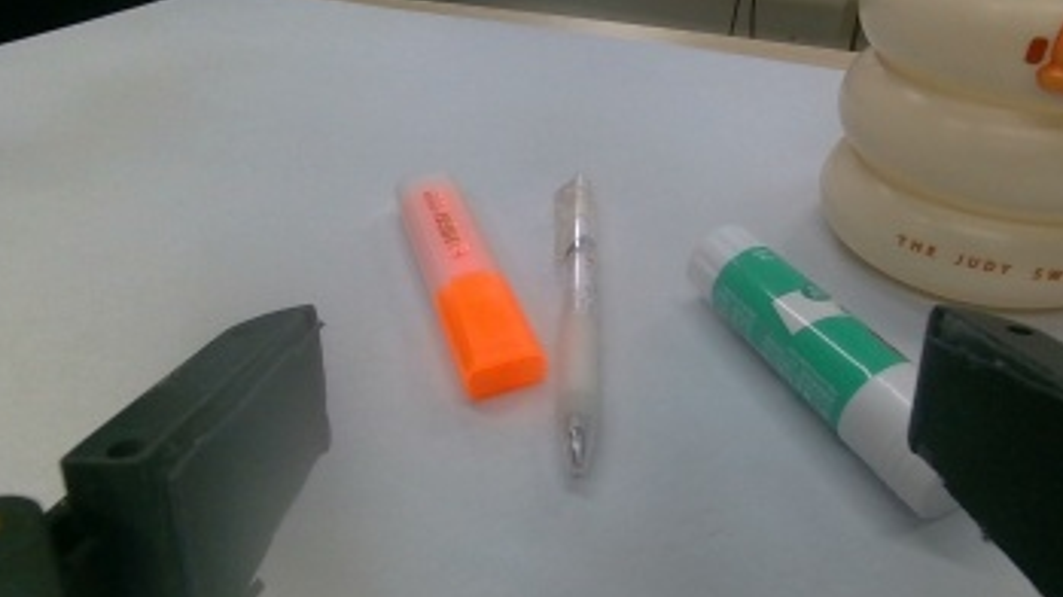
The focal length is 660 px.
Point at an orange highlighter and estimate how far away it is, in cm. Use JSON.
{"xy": [470, 284], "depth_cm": 20.6}
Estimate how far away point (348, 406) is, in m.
0.186
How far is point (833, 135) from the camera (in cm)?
31.2
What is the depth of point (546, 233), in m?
0.254
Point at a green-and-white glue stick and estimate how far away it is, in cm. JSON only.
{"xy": [814, 354], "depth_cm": 16.7}
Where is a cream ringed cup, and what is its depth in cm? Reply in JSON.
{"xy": [1024, 98], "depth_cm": 16.7}
